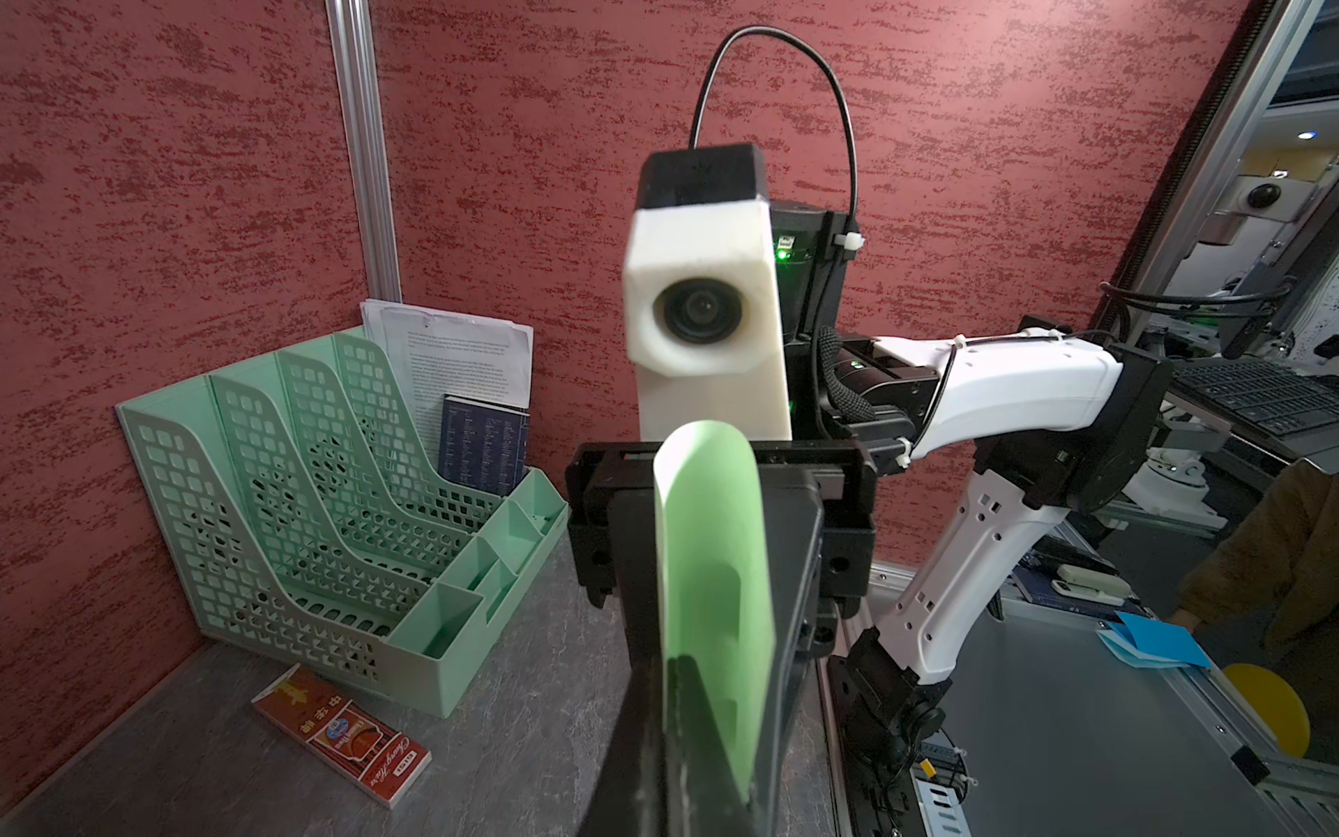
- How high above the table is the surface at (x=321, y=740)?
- 15 millimetres.
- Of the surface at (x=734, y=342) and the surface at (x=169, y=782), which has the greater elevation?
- The surface at (x=734, y=342).
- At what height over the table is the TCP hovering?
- 438 millimetres.
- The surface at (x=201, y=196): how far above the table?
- 439 millimetres.
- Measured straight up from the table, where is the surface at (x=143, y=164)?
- 465 millimetres.
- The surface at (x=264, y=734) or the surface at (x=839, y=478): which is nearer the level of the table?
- The surface at (x=264, y=734).
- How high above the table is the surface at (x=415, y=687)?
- 37 millimetres.
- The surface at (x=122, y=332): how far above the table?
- 334 millimetres.
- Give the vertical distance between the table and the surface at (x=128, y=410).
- 273 millimetres.
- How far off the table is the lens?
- 525 millimetres.
